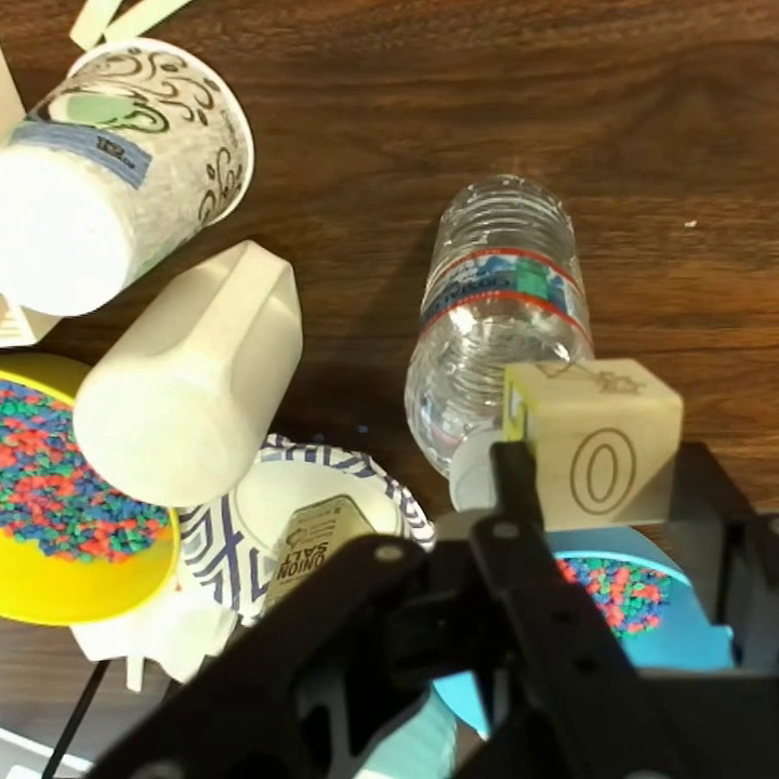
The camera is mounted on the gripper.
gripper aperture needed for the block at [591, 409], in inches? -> I'd estimate 1.2 in.
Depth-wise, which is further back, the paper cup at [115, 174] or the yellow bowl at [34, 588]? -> The yellow bowl is further away.
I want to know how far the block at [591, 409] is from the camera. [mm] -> Somewhere near 156 mm.
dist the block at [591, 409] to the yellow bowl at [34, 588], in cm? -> About 43.2 cm.
